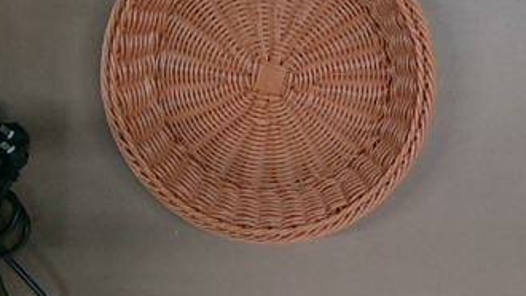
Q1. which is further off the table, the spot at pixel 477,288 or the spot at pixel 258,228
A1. The spot at pixel 258,228

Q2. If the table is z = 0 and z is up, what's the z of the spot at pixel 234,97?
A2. Approximately 1.5 cm

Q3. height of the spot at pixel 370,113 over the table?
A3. Approximately 1.6 cm

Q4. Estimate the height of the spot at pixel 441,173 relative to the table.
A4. Approximately 0.0 cm

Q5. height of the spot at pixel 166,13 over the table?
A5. Approximately 1.9 cm

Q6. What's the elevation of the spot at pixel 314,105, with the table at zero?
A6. Approximately 1.5 cm

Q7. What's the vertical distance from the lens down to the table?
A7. Approximately 59.8 cm

